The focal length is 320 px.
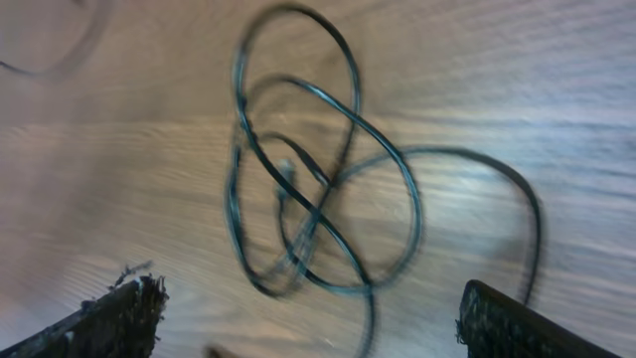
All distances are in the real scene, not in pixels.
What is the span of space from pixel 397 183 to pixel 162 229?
247mm

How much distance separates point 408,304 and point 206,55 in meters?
0.28

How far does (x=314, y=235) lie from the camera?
0.772 ft

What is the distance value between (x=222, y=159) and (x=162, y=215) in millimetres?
100

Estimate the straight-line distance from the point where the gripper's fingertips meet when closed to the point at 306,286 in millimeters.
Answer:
148

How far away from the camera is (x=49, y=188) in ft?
1.58

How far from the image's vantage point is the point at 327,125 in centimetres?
23.7

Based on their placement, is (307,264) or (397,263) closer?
(397,263)

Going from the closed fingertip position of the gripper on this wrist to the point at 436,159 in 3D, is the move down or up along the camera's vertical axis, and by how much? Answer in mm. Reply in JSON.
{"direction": "up", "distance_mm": 46}

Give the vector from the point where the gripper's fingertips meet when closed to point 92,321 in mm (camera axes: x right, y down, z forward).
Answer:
(-46, -5, -28)

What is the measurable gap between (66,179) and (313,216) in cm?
41.6

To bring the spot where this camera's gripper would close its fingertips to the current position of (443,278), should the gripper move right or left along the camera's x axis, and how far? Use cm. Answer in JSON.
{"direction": "right", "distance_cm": 7.5}

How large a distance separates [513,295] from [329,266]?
0.11m

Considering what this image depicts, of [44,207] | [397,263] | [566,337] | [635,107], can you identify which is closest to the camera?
[566,337]

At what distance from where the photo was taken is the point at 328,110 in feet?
0.78

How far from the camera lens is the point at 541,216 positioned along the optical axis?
0.17 metres

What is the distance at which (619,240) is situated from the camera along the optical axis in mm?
150

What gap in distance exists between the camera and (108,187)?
1.287 ft

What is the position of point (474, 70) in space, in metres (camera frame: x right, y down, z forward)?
(0.094, -0.063, 0.188)

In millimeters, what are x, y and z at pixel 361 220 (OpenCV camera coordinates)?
(31, 29, 218)

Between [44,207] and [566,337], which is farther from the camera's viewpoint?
[44,207]

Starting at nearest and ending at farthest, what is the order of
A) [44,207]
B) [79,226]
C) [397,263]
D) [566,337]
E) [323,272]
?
[566,337], [397,263], [323,272], [79,226], [44,207]

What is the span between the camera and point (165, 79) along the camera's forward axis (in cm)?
34.8

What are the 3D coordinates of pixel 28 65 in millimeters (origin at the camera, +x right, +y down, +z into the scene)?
(-511, -200, 569)

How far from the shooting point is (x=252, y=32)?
11.23 inches

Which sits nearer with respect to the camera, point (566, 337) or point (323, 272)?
point (566, 337)

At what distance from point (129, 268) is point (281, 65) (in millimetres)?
278
